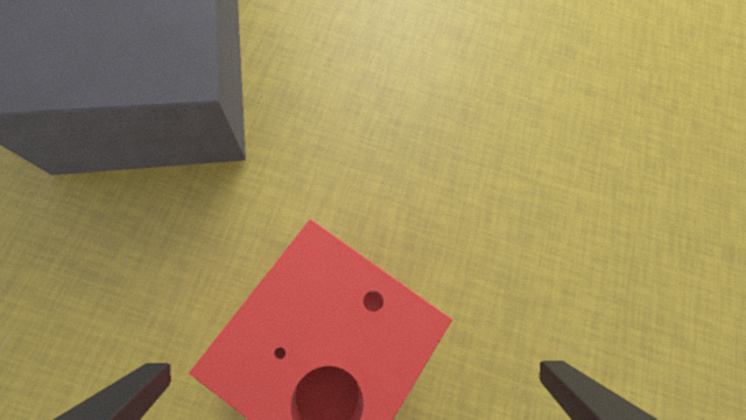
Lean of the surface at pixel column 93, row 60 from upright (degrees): 90
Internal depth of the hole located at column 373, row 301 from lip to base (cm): 0.6
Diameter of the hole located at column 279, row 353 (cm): 0.4
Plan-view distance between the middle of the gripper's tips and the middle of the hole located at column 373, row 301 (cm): 2.3
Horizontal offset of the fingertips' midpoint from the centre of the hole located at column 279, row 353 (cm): 2.6
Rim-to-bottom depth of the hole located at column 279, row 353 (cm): 0.4
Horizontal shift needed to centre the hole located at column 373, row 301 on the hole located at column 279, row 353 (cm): 3.6
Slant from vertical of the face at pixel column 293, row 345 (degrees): 90
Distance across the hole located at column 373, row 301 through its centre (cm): 0.8
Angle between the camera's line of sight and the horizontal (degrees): 72
